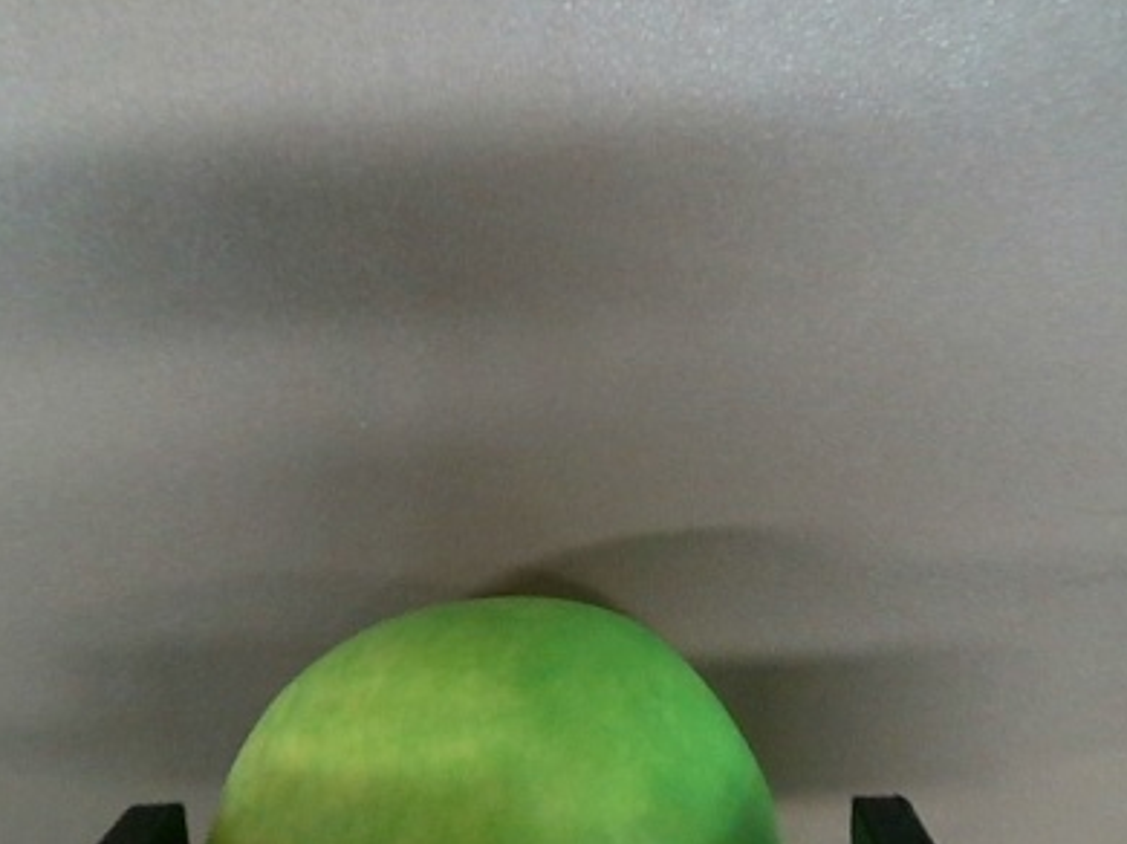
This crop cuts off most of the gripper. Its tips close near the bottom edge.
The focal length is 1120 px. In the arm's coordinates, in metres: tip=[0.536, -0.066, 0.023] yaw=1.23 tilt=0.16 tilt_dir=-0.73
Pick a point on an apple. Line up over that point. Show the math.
Apple: at (495, 842)
Where the gripper would land: (522, 822)
Error right in the picture ≈ 0.001 m
Error up in the picture ≈ 0.021 m
Picture right, in the arm's axes = (cos(yaw), sin(yaw)) = (cos(1.23), sin(1.23)) = (0.334, 0.942)
Picture up, in the arm's axes = (-sin(yaw), cos(yaw)) = (-0.942, 0.334)
Move = error right × picture right + error up × picture up = 0.001 × (0.334, 0.942) + 0.021 × (-0.942, 0.334) = (-0.019, 0.008) m
Target = tip + move = (0.536, -0.066) + (-0.019, 0.008) = (0.517, -0.058) m
Length of the move = √((-0.019)² + 0.008²) = 0.021 m
Already lined up (within 0.02 m)? 0.021 ≥ 0.02, so no
